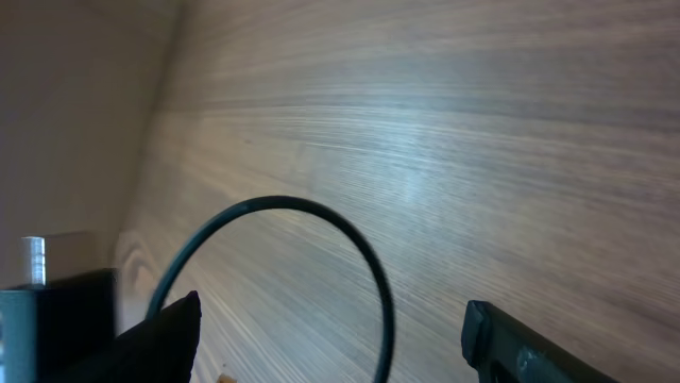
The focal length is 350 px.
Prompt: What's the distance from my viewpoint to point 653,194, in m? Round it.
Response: 0.19 metres.

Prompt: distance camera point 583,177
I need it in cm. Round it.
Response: 21 centimetres.

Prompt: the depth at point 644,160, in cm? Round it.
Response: 19 centimetres.

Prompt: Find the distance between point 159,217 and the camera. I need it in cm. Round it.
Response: 68 centimetres.

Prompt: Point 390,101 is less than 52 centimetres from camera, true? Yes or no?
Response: Yes.

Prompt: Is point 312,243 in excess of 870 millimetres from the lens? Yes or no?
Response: No.

